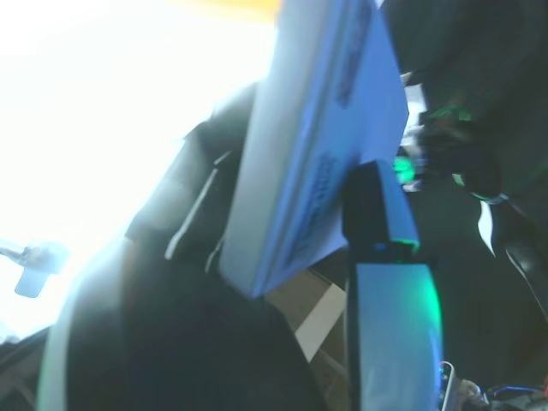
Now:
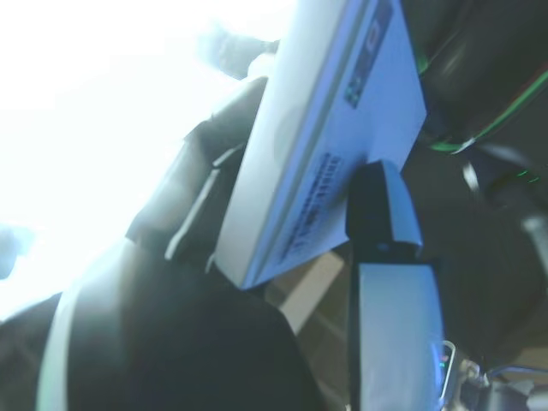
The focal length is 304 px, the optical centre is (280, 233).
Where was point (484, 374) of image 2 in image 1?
[483, 394]
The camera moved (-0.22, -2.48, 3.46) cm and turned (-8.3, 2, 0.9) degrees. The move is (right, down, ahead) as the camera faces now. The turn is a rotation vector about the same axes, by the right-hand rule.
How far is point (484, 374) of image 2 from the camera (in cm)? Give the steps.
In image 1: (483, 394)
Lens distortion: too large to triangulate
Estimated depth ≈ 30.0 cm
